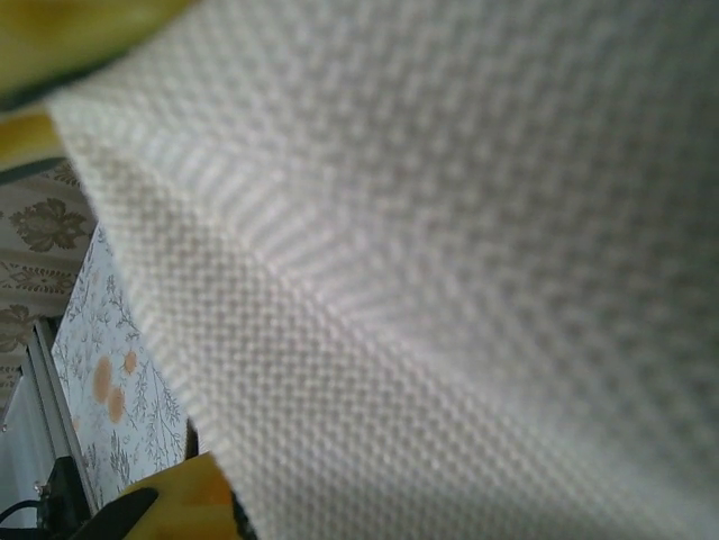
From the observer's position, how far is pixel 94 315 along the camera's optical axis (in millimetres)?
422

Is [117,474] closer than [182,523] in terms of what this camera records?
No

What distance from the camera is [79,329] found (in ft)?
1.452

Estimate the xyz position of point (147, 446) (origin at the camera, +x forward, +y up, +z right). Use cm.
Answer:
(31.6, -12.8, -15.6)

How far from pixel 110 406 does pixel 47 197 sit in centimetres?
27.1

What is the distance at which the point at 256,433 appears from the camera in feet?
0.172

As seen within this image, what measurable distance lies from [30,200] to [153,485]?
0.545 meters

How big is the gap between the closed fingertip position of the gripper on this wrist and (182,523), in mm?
44

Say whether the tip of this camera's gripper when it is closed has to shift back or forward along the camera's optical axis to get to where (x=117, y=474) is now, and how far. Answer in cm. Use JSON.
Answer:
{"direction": "forward", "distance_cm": 24.6}

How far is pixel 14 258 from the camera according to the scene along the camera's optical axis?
0.496m

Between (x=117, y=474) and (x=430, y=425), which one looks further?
(x=117, y=474)

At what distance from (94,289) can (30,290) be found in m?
0.161

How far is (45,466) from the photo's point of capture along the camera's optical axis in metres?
0.439

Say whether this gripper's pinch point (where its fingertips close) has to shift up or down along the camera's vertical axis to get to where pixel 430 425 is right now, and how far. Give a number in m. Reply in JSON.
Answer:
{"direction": "up", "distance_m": 0.018}

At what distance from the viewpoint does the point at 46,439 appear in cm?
45.0

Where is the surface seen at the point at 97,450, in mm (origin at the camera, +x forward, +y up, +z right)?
(370, -154, -227)

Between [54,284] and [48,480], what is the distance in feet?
0.792

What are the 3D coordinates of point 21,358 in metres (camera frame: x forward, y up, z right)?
(0.552, -0.113, -0.434)

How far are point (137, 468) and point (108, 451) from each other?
5.6cm

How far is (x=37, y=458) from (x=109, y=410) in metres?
0.178

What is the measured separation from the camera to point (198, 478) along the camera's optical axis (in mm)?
67

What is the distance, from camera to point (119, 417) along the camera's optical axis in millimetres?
352

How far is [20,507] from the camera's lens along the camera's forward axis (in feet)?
1.398
